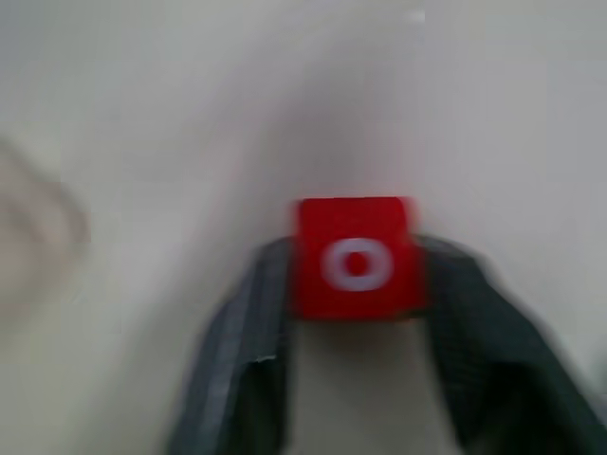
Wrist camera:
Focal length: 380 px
range to the spot at pixel column 204, row 241: 10 centimeters
the spot at pixel column 317, row 301 range from camera: 9 centimeters
the spot at pixel column 211, row 370 distance to camera: 6 centimeters
the spot at pixel column 62, row 193 or the spot at pixel column 287, row 404 farther away: the spot at pixel column 62, row 193
